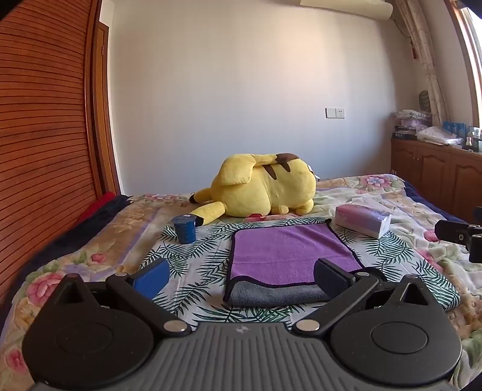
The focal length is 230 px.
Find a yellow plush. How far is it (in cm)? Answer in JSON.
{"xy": [262, 189], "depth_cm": 77.7}
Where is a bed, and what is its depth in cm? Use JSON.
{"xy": [398, 204], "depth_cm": 77.4}
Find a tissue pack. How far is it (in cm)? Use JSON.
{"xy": [363, 220], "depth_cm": 55.1}
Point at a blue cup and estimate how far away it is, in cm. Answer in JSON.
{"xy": [185, 230], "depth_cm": 57.8}
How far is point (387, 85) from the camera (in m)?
1.50
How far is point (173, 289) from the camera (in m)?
0.41
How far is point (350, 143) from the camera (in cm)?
170.2
